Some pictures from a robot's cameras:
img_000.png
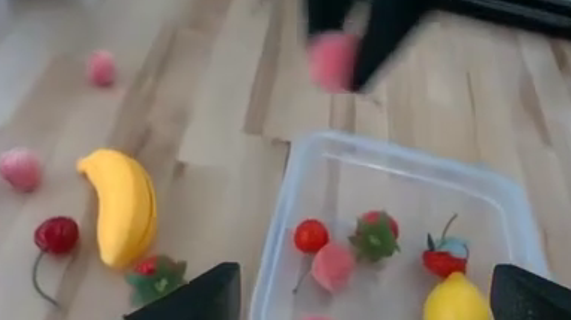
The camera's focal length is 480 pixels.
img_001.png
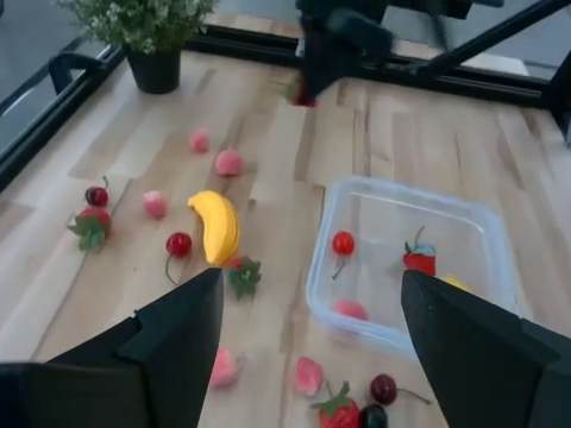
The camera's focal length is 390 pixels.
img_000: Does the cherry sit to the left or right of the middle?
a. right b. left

b

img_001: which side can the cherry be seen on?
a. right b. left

b

